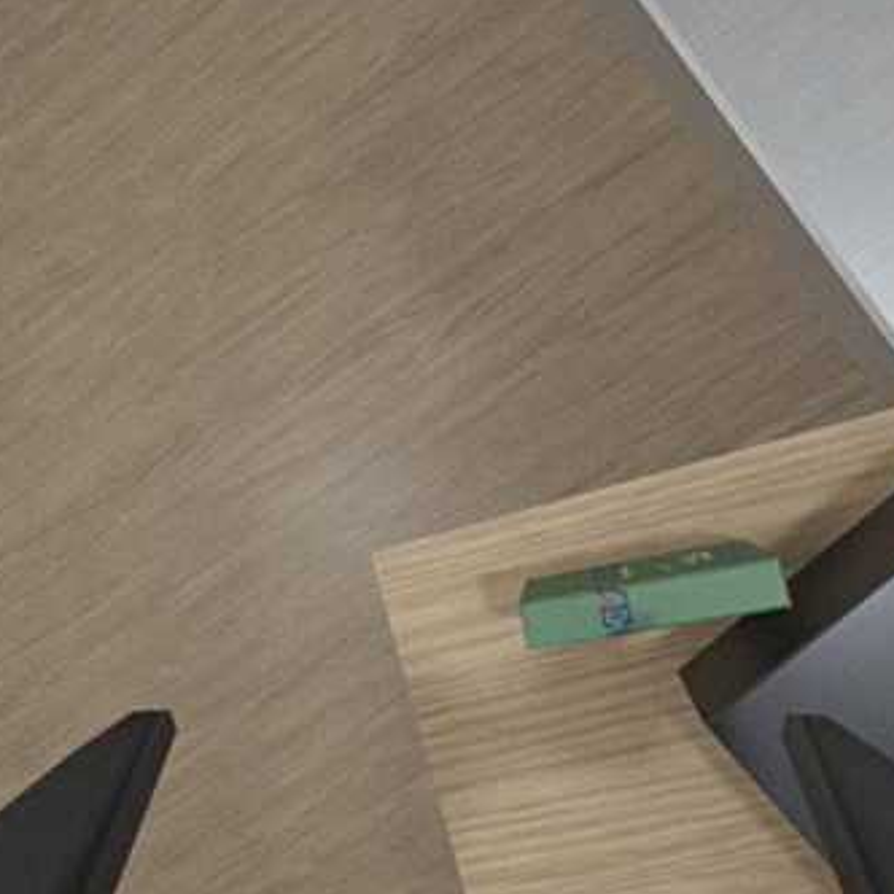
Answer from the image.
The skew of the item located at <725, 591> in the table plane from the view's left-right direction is 12°.
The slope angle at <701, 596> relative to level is 0°.
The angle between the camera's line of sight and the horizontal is 80°.
